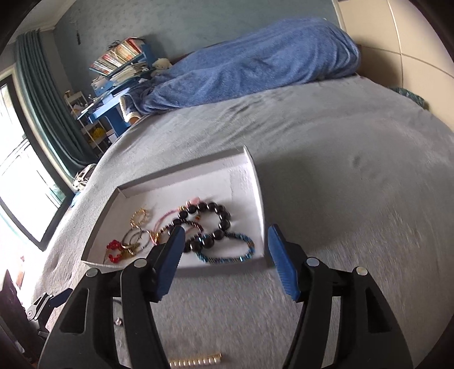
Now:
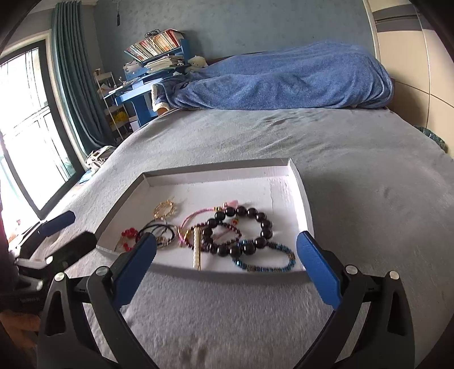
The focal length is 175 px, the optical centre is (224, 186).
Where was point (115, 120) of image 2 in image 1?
[93, 137]
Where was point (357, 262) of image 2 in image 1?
[324, 243]
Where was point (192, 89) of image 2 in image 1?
[158, 93]
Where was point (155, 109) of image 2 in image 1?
[126, 120]
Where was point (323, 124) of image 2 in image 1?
[288, 102]
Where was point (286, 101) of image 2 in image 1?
[250, 86]
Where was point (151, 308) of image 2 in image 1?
hidden
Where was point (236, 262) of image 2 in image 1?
[199, 257]
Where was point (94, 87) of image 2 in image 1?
[66, 109]
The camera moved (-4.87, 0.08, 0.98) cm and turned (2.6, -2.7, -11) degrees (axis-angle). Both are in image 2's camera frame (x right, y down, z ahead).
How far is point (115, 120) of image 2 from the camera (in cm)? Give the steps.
Same point in image 1: (93, 137)
Lens distortion: too large to triangulate
Depth by eye ≈ 174.7 cm
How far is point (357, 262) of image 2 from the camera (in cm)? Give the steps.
Same point in image 1: (324, 243)
Lens distortion: too large to triangulate
Depth by eye ≈ 13.9 cm
